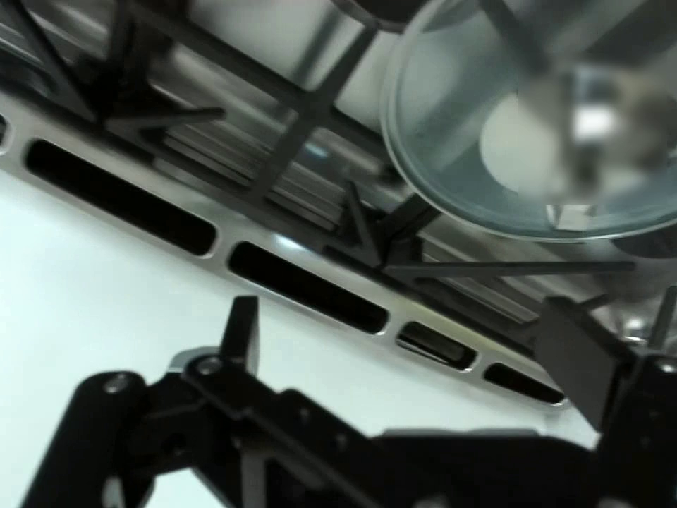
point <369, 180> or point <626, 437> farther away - point <369, 180>
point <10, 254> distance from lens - 358 millimetres
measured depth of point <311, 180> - 381 millimetres
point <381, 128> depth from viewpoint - 292 millimetres
